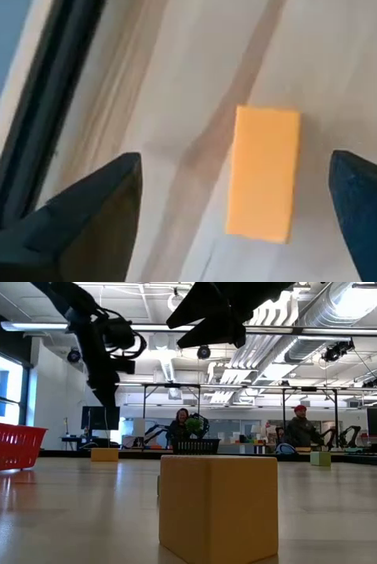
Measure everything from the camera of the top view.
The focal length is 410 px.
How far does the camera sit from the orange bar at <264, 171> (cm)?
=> 18.5 centimeters.
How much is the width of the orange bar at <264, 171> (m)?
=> 0.030 meters.
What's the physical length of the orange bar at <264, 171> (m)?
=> 0.060 meters.
